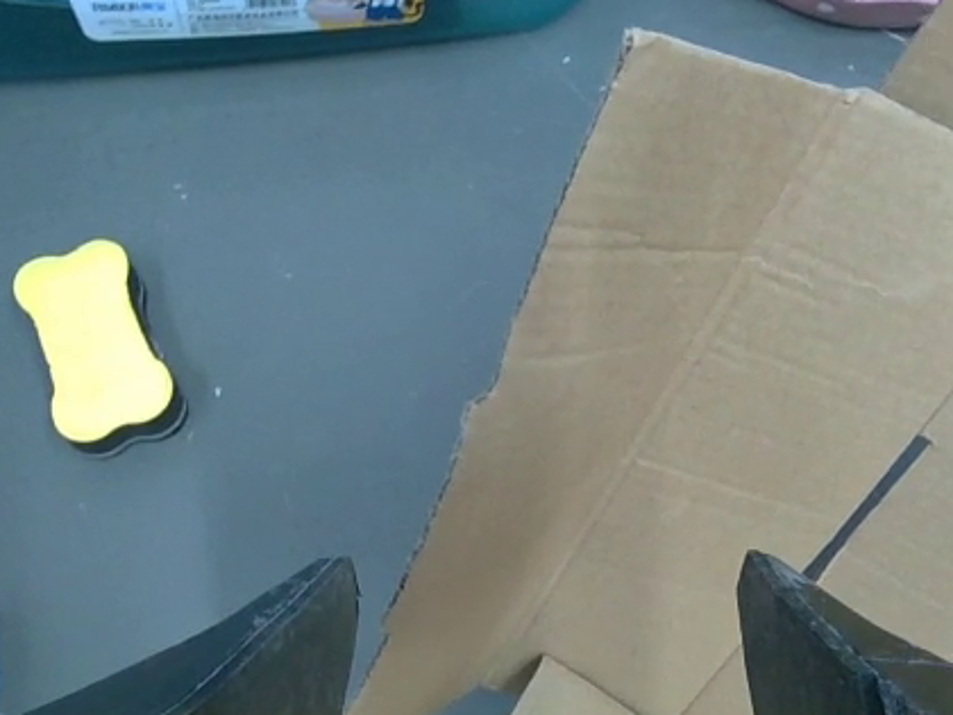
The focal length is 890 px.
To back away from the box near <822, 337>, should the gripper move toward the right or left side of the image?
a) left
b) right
a

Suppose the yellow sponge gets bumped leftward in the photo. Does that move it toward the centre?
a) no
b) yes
a

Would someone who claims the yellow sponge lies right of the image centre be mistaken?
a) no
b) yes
b

